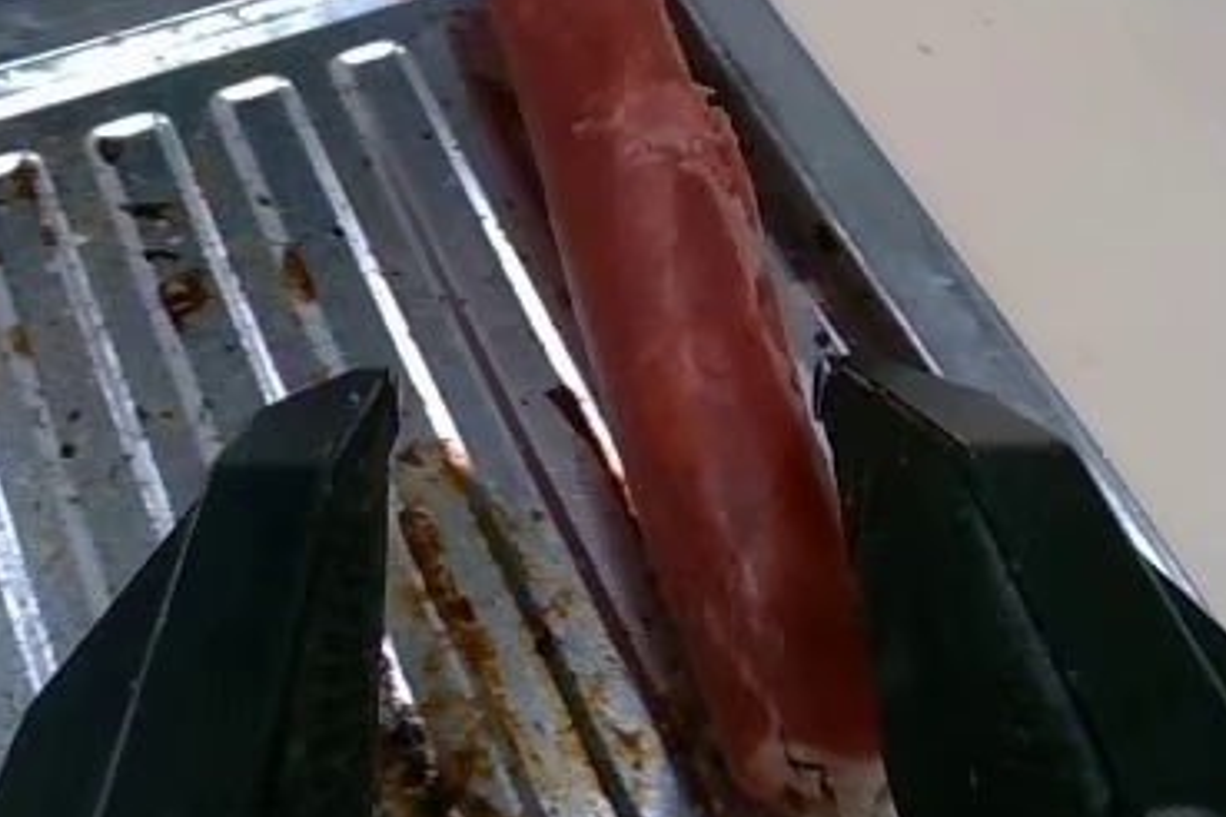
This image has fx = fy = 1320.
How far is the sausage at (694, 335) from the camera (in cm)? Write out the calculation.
Actual span: about 1.7 cm
Opposite edges: (596, 365), (783, 308)
Span in the image = sqrt((783 - 596)^2 + (365 - 308)^2) = 195 px
Distance from the camera = focal length * actual span / span in the image = 1320 * 1.7 / 195 = 11.5 cm
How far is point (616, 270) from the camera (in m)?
0.116
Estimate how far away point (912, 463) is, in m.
0.082
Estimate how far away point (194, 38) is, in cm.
14.4
